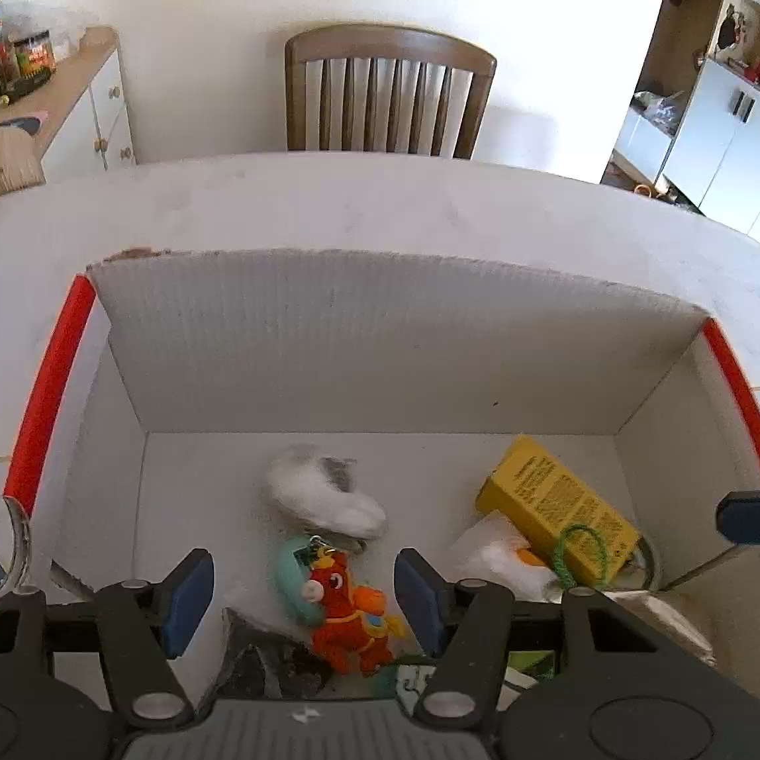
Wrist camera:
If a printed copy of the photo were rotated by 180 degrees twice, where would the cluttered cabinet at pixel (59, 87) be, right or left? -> Left.
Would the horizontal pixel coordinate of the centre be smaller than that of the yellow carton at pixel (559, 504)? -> Yes.
